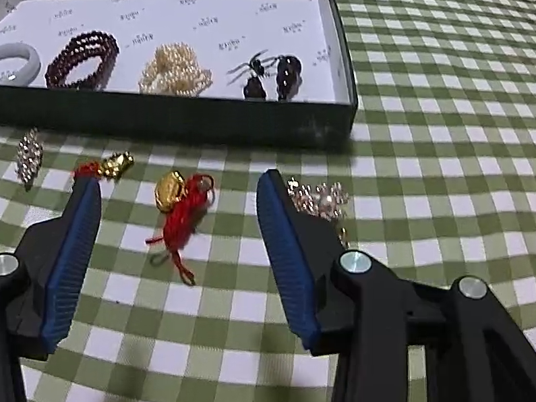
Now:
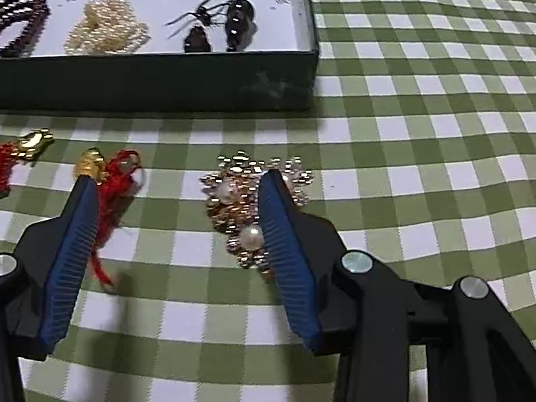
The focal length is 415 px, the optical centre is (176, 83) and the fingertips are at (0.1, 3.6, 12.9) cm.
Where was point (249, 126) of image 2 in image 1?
[297, 160]
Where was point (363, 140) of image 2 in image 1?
[386, 175]
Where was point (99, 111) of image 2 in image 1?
[172, 141]
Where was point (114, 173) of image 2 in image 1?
[193, 192]
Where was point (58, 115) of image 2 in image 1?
[136, 141]
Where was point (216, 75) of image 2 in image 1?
[271, 118]
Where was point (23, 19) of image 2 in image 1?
[97, 55]
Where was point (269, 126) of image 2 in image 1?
[313, 160]
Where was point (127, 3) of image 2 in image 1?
[191, 50]
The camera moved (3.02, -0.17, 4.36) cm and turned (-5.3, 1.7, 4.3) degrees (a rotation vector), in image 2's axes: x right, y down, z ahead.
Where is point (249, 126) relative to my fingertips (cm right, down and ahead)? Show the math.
Match in image 1: (297, 160)
Lens distortion: too large to triangulate
Depth ≈ 18.2 cm
Right of the camera = (x - centre x) · depth / focal length = (249 - 176) · 18.2 / 415 = 3.2 cm
Down from the camera = (y - centre y) · depth / focal length = (126 - 83) · 18.2 / 415 = 1.9 cm
Offset = (right, down, depth) - fingertips = (3.2, 1.9, 18.2) - (0.1, 3.6, 12.9) = (3.1, -1.7, 5.3) cm
Between the fingers? no
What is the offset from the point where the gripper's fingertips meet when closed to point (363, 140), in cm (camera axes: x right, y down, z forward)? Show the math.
Match in image 1: (386, 175)
Lens distortion: too large to triangulate
Depth ≈ 16.6 cm
Right of the camera ≈ 8.1 cm
Down from the camera ≈ 2.5 cm
Offset = (right, down, depth) - fingertips = (8.1, 2.5, 16.6) - (0.1, 3.6, 12.9) = (8.0, -1.1, 3.7) cm
Between the fingers? no
